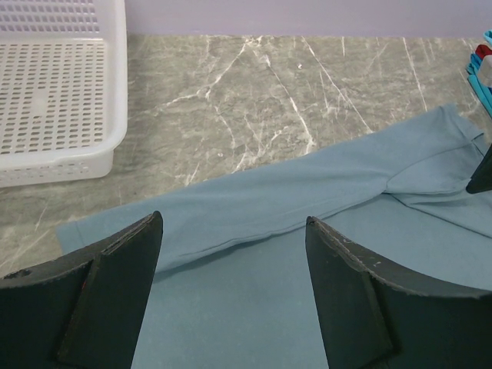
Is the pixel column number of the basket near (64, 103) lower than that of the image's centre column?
yes

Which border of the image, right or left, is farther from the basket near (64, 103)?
right

